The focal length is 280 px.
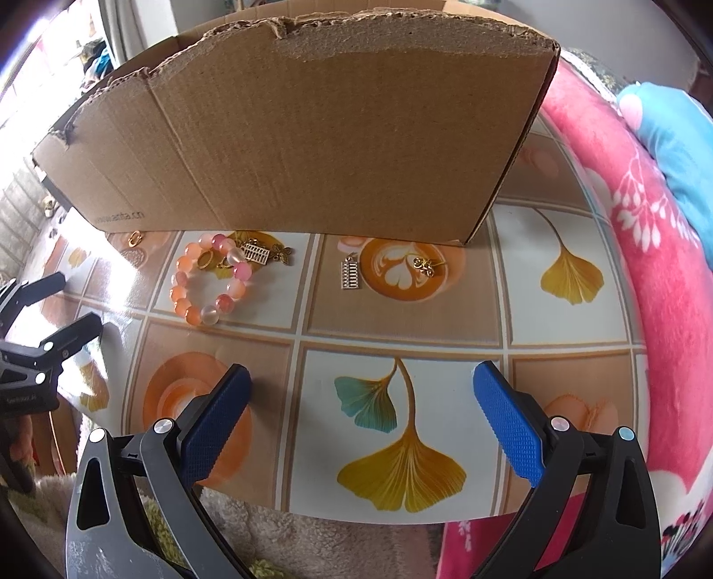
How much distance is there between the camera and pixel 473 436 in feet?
0.333

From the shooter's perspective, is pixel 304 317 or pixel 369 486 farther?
pixel 304 317

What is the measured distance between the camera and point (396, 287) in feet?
0.434

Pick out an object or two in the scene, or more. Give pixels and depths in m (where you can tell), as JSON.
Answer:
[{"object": "torn cardboard box", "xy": [311, 143], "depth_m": 0.088}, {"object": "shaggy rug", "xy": [289, 544]}, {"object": "table", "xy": [526, 312], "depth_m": 0.126}, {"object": "gold ring", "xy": [134, 238]}]

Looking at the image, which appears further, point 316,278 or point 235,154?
point 316,278

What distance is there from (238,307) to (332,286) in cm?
5.0

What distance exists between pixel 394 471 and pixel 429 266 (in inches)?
3.93

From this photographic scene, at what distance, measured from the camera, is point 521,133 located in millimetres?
70

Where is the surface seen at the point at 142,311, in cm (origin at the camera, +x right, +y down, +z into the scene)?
(-13.6, 1.3, 12.7)

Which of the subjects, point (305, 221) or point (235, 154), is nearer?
point (235, 154)

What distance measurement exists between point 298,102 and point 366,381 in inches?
4.36

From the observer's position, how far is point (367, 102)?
0.229ft

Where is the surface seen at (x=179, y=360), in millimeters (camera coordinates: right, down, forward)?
(-97, 37, 117)

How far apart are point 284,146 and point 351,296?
0.074 metres

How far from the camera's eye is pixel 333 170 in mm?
101

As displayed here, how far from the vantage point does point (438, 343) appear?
4.74 inches

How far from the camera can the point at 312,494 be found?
0.092m

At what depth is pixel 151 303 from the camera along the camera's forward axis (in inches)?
5.10
